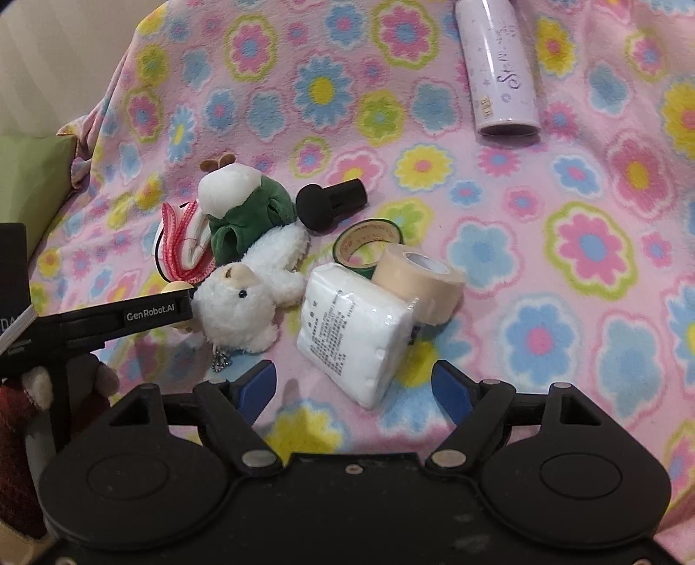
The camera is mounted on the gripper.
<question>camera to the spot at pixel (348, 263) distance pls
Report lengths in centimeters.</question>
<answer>20.6</answer>
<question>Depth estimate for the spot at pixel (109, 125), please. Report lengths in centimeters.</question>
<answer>31.9</answer>
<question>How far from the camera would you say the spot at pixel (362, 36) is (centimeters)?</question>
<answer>25.3</answer>
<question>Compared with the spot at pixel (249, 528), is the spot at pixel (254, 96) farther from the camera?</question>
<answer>yes</answer>
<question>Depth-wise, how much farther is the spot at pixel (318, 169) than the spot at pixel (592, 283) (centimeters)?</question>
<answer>16.0</answer>
